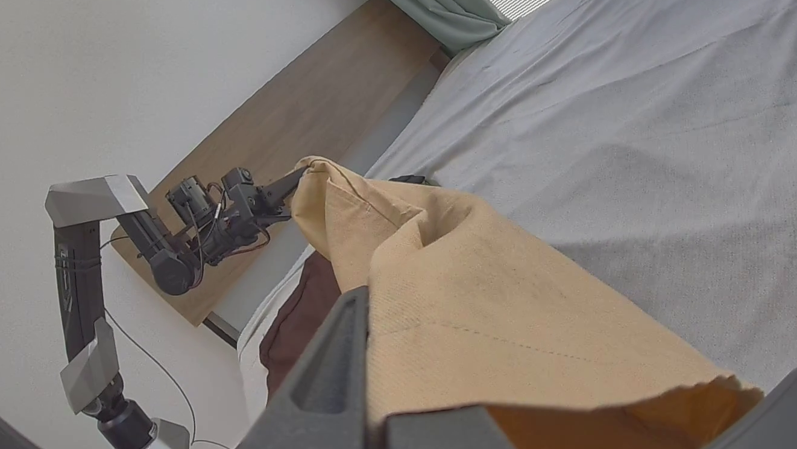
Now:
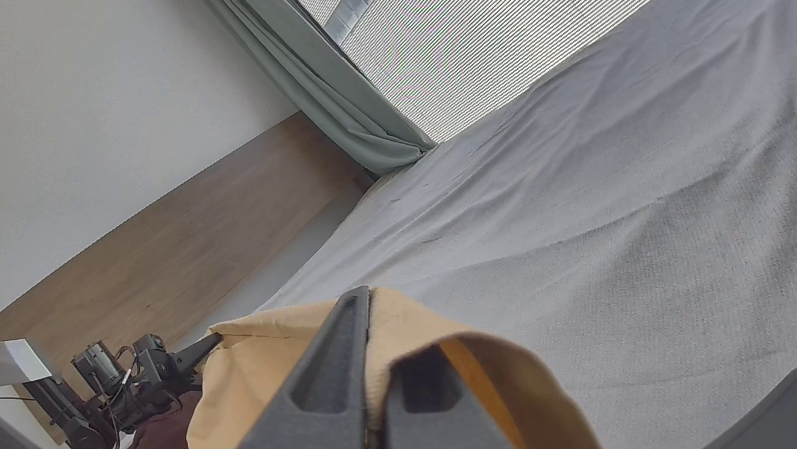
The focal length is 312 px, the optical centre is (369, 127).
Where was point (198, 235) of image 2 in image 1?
[304, 113]
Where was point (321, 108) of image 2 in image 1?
out of view
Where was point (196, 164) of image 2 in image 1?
[290, 51]
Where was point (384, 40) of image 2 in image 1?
out of view
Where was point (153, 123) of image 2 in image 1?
[243, 19]
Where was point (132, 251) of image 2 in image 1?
[248, 135]
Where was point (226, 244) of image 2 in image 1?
[331, 119]
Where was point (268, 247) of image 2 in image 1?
[367, 118]
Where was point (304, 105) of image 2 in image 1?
out of view
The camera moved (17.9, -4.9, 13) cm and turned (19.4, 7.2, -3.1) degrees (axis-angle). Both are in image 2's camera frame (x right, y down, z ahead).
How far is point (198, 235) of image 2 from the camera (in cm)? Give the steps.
Same point in image 1: (304, 113)
Lens distortion: too large to triangulate
Depth by eye ≈ 90.9 cm
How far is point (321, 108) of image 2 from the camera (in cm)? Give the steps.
Same point in image 1: out of view, so can't triangulate
Depth by eye ≈ 124.2 cm
